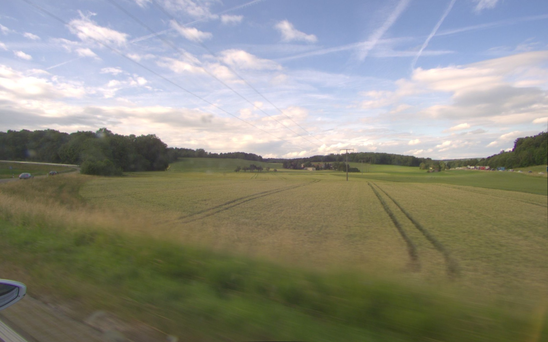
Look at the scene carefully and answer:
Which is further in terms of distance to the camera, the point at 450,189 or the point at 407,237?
the point at 450,189

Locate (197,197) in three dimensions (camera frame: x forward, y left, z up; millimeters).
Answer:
(44770, 12297, -3197)

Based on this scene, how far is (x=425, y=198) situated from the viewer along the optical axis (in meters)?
47.8

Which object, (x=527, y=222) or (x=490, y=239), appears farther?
(x=527, y=222)

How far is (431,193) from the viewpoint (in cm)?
5806

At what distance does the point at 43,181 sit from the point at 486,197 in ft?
268

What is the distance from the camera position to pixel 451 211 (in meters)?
33.7

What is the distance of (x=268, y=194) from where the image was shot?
49388 mm

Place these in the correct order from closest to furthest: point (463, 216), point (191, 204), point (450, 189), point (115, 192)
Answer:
point (463, 216) → point (191, 204) → point (115, 192) → point (450, 189)

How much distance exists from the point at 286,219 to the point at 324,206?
987 centimetres

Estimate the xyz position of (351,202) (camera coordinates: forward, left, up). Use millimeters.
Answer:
(39775, -10900, -3588)

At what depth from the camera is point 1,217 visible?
11305mm

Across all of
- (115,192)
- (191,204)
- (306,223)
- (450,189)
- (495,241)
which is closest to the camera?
(495,241)

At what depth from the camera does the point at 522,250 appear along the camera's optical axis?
60.5 feet

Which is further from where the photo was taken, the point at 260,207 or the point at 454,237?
the point at 260,207

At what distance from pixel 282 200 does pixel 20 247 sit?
116 ft

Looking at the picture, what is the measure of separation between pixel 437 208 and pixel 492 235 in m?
13.6

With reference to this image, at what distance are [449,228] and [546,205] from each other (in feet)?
86.5

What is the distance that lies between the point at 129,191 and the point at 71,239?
4729cm

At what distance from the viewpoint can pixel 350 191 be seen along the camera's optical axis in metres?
56.4

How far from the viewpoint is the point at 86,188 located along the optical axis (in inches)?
2153

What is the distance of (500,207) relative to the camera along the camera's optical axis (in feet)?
119

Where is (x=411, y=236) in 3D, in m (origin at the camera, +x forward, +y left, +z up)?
(21.29, -10.41, -4.44)
